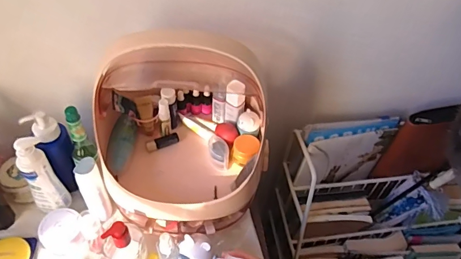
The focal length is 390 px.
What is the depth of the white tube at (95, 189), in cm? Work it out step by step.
Edges: (81, 159), (104, 221)
Actual size ≈ 12.2 cm
Size in the image = √((104 - 81)² + (221 - 159)²) = 66 px
Depth = focal length × actual size / size in the image = 390 × 12.2 / 66 = 72.1 cm
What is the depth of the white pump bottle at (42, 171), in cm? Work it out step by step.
Edges: (18, 138), (58, 208)
Actual size ≈ 14.6 cm
Size in the image = √((58 - 18)² + (208 - 138)²) = 81 px
Depth = focal length × actual size / size in the image = 390 × 14.6 / 81 = 70.3 cm
